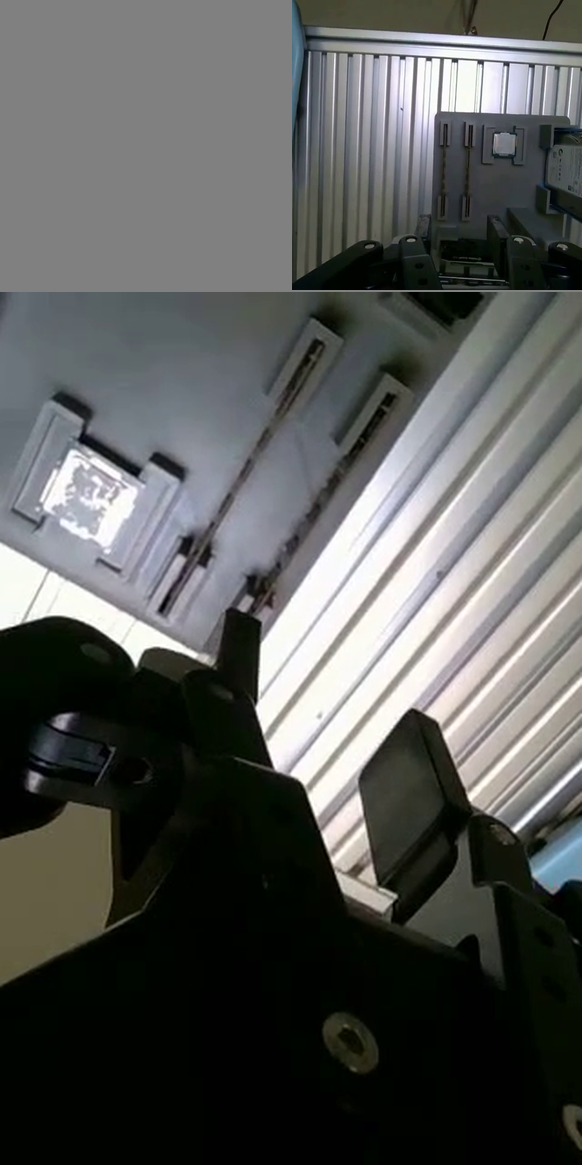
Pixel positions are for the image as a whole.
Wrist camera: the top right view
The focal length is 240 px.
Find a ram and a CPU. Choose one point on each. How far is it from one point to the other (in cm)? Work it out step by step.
Ram: at (467, 175), depth ≈ 36.3 cm
CPU: at (504, 145), depth ≈ 35.1 cm
Offset in the image plane ≈ 7.0 cm
Depth offset = 36.3 - 35.1 = 1.2 cm
Straight-line distance = √(offset in the image plane² + depth offset²) = √(7.0² + 1.2²) = 7.1 cm
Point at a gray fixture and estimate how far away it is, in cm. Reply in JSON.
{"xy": [496, 187], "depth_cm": 36.6}
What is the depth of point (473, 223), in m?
0.370
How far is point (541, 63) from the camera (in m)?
0.362
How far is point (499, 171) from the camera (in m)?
0.365
